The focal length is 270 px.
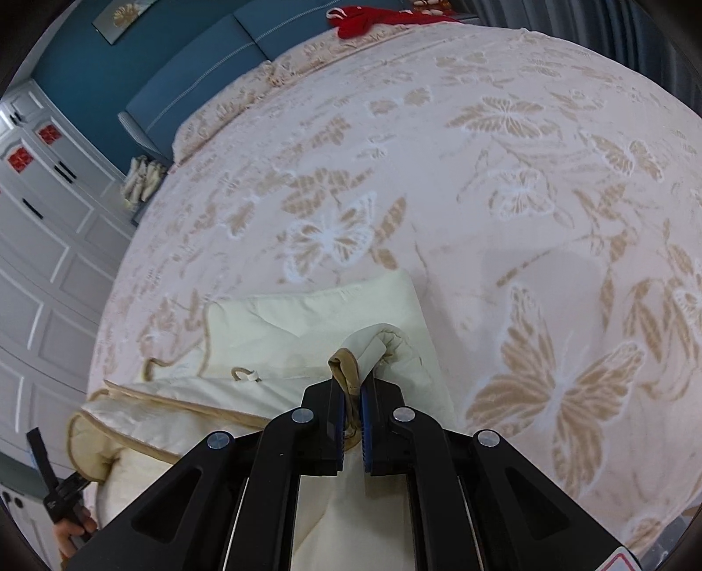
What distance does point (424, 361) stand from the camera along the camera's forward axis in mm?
154

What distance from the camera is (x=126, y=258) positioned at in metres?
0.777

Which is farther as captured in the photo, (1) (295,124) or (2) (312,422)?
(1) (295,124)

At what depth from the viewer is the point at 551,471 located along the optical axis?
3.88 inches

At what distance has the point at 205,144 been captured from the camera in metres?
1.073

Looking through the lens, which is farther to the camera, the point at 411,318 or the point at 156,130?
the point at 156,130

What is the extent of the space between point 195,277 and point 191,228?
0.198 metres

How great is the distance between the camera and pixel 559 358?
12.9 centimetres

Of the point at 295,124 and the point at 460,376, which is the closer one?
the point at 460,376

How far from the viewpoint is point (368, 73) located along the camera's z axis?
1.872ft

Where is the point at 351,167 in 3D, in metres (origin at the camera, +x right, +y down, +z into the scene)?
(-0.001, -0.166, 0.325)

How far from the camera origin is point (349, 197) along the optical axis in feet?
0.962

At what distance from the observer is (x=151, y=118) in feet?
3.666

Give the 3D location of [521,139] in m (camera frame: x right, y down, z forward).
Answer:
(0.191, -0.176, 0.227)

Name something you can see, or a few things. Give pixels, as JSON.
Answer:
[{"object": "blue headboard", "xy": [197, 66]}]

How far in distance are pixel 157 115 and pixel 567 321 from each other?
6.826 ft

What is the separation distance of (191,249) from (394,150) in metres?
0.394

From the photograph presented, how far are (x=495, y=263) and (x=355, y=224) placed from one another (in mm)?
142
